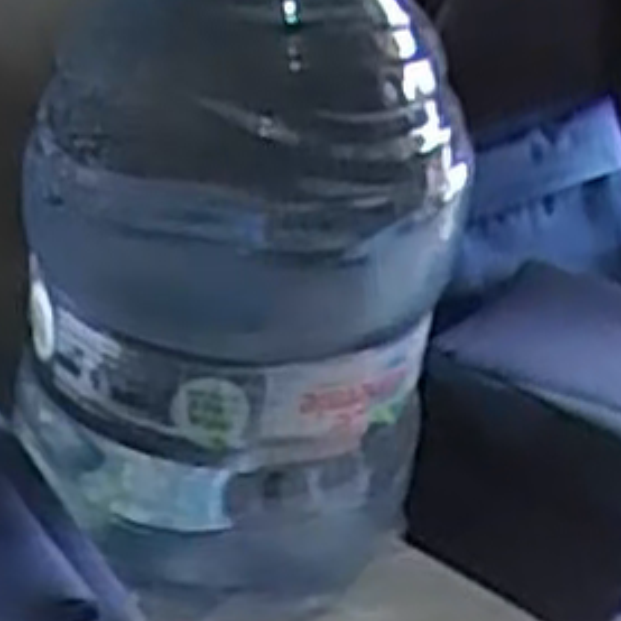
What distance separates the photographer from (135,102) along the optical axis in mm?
784

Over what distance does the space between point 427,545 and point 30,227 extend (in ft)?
1.119

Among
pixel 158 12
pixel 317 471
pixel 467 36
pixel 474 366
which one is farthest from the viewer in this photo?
pixel 467 36

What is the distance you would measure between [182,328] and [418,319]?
0.129 metres

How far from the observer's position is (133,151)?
809mm

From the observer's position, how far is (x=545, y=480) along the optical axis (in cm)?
97.5

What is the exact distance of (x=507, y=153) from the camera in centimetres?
113.4

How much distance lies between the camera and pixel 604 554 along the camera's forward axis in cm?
95.6

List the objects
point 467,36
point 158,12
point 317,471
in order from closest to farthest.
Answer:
point 158,12
point 317,471
point 467,36

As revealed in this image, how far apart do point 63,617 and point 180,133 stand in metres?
0.251

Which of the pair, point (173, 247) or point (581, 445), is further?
point (581, 445)

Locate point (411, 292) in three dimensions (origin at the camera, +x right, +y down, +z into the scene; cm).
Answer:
(5.4, -0.9, 85.6)

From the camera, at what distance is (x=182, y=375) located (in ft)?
2.736

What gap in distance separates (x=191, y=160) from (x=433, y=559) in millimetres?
345

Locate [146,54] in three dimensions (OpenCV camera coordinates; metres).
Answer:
(-0.077, -0.120, 0.762)

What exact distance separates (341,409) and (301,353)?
0.164 feet

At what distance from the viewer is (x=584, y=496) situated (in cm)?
95.6

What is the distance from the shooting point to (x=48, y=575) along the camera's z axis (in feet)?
2.377

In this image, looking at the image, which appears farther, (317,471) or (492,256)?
(492,256)

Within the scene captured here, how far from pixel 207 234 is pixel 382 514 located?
0.732 ft

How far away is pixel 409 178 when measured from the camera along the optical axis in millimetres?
841

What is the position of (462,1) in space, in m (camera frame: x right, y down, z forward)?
(0.096, -0.195, 1.033)

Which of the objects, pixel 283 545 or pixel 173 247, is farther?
pixel 283 545
